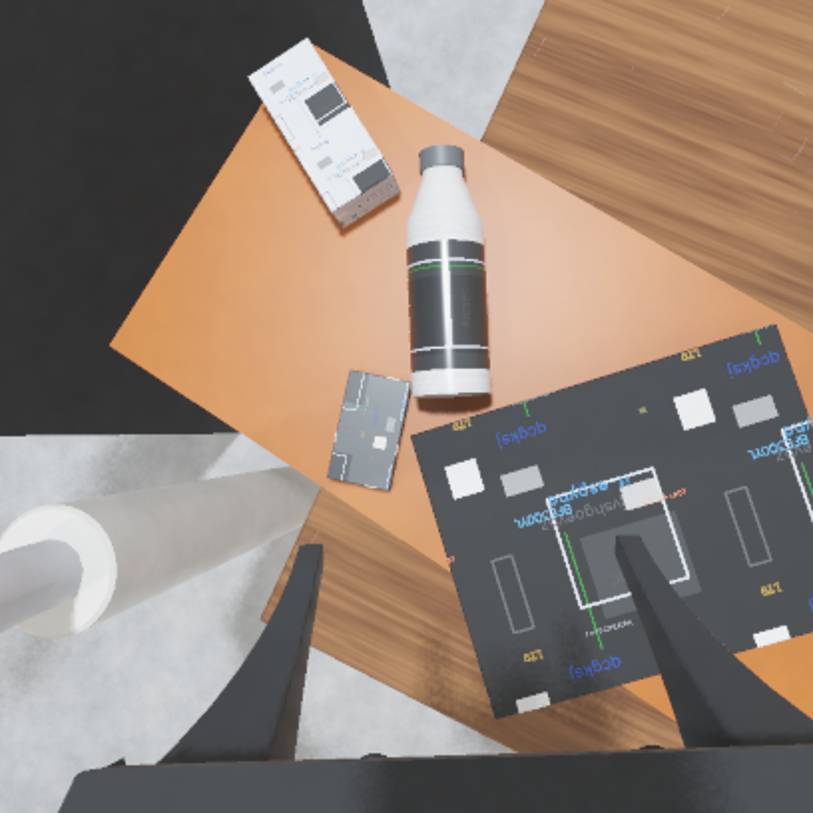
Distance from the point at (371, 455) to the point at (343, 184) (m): 0.179
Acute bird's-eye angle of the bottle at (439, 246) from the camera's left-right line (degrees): 88
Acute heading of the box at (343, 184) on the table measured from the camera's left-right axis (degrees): 58
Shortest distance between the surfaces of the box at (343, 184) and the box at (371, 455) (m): 0.100
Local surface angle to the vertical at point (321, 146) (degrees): 90
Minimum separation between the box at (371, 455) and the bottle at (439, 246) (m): 0.006
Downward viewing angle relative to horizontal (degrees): 83
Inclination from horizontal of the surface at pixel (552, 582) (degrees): 0
